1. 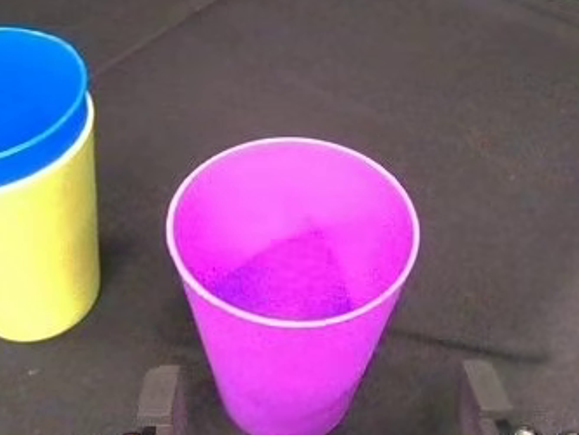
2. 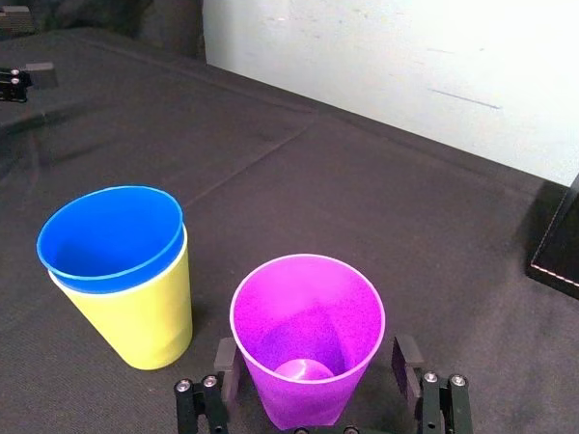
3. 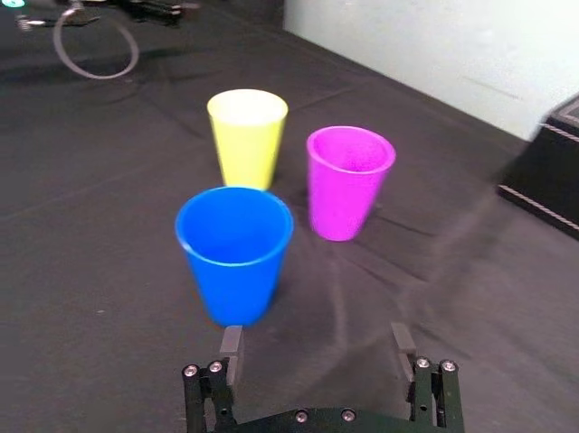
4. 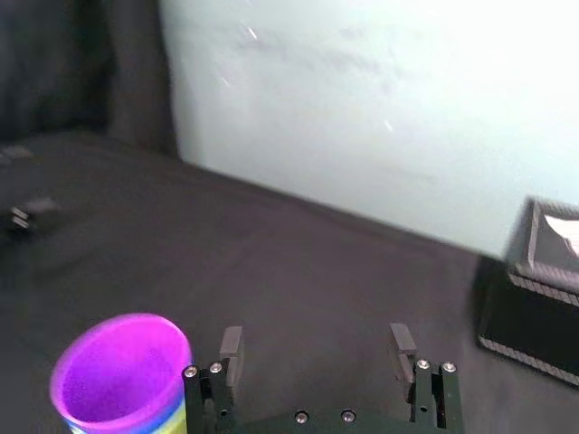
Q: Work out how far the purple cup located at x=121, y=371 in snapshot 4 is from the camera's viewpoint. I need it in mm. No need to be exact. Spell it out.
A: two hundred seventeen millimetres
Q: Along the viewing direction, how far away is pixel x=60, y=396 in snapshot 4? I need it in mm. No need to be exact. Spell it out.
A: one hundred seventy-five millimetres
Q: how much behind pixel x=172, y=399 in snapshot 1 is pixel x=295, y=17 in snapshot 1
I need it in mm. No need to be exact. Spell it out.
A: two hundred thirty millimetres
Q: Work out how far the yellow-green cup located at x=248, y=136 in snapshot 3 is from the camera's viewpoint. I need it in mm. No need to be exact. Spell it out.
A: two hundred eighty-six millimetres
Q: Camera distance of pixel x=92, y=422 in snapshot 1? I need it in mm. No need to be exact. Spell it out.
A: two hundred twenty-five millimetres
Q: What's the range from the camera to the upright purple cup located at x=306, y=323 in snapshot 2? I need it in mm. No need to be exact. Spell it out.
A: two hundred nine millimetres
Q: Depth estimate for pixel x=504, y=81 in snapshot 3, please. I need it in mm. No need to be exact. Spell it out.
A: seven hundred three millimetres
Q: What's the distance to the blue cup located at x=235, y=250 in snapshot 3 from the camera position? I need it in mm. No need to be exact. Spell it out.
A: two hundred sixty-one millimetres
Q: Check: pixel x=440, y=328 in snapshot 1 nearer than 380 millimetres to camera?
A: yep
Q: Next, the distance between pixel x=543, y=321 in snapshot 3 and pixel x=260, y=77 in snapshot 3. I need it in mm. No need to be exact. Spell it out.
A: four hundred sixty-seven millimetres
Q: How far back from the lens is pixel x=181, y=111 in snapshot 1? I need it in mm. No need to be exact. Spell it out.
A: three hundred thirty-four millimetres
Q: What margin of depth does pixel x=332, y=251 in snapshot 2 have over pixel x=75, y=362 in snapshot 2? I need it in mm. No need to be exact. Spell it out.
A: seventy-seven millimetres
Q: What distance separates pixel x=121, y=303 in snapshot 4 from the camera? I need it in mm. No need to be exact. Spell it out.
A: three hundred sixty millimetres
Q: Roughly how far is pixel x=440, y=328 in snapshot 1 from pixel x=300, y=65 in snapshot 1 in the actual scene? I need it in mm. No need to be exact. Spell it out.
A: one hundred seventy-three millimetres
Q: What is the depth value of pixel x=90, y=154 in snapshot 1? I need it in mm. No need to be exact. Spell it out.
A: two hundred four millimetres
